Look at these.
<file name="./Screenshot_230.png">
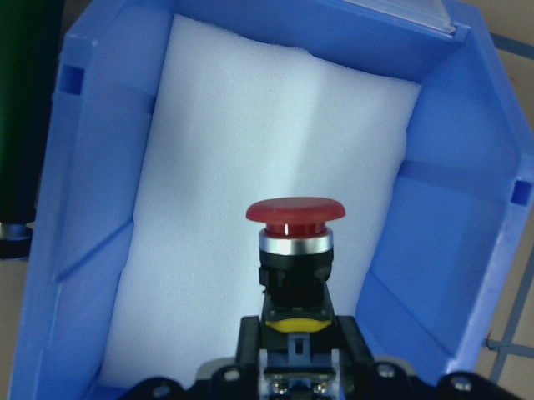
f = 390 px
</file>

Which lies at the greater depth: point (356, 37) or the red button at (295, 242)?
point (356, 37)
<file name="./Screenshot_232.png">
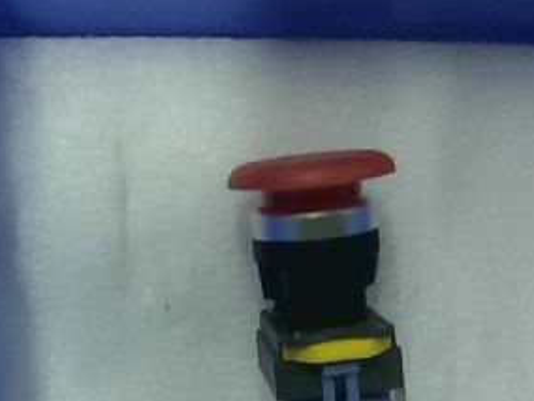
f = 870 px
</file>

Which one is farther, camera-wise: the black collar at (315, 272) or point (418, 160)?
point (418, 160)
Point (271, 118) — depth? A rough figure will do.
about 229mm
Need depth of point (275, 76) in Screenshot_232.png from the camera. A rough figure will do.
about 229mm
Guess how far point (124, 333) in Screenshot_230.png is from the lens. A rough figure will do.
about 274mm
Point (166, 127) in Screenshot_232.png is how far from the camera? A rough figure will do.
about 225mm
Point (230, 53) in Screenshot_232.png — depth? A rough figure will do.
about 227mm
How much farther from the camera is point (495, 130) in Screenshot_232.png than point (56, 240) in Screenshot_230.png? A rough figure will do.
82mm
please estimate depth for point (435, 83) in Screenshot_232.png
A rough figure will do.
about 235mm
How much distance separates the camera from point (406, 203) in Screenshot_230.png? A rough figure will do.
about 258mm
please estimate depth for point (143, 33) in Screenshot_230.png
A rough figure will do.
about 197mm
